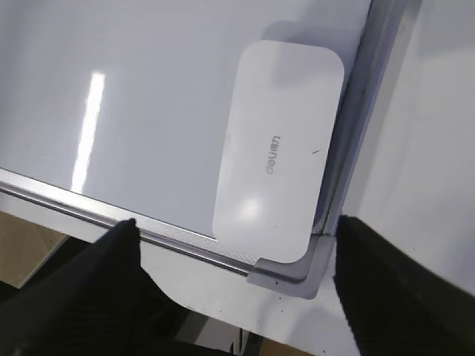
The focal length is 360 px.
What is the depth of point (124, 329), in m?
0.107
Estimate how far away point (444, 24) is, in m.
0.229
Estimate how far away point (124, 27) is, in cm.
26.8
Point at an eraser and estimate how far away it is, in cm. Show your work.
Position in the image: (278, 152)
Endpoints: (225, 141), (325, 160)
Size in pixels = √((325 − 225)² + (160 − 141)²) = 102 px
Physical size ≈ 6.3 cm
Depth = focal length × physical size ÷ size in pixels = 360 × 6.3 ÷ 102 = 22.2 cm
